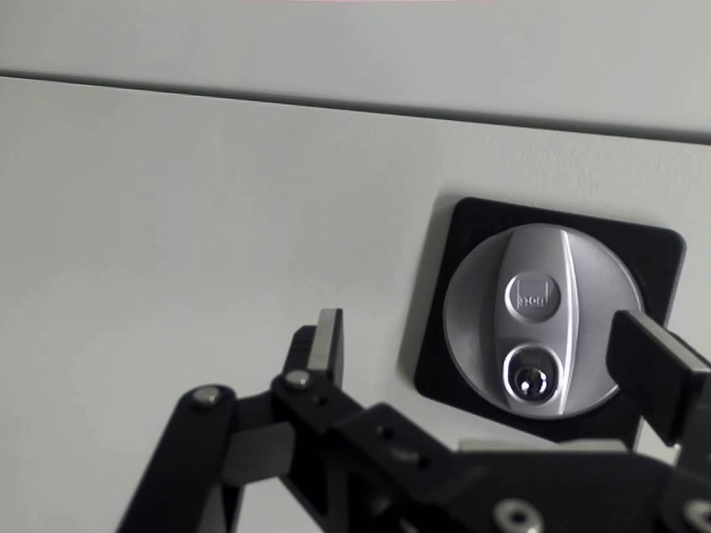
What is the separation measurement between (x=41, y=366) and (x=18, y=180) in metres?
0.133

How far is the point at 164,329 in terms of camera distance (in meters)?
0.290

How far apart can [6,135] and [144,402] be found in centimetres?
23.5

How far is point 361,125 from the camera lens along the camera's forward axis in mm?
249

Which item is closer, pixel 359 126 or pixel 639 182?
pixel 639 182

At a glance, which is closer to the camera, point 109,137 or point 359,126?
point 359,126

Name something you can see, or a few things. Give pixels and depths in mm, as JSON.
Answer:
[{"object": "round silver metal knob", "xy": [534, 252], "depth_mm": 195}]

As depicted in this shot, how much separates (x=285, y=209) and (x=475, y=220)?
101 mm

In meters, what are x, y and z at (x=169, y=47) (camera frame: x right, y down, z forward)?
(-0.116, -0.138, 0.323)

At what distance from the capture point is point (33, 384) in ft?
1.098

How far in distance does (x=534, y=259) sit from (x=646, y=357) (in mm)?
64

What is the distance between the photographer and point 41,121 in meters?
0.361

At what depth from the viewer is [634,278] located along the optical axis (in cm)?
18.7

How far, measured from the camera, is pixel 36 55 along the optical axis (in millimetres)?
388

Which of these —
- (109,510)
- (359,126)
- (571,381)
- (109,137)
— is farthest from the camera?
(109,137)

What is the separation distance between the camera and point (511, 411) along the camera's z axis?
7.80 inches

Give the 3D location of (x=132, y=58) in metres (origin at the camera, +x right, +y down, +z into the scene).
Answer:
(-0.146, -0.137, 0.339)

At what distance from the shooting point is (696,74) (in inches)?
7.54
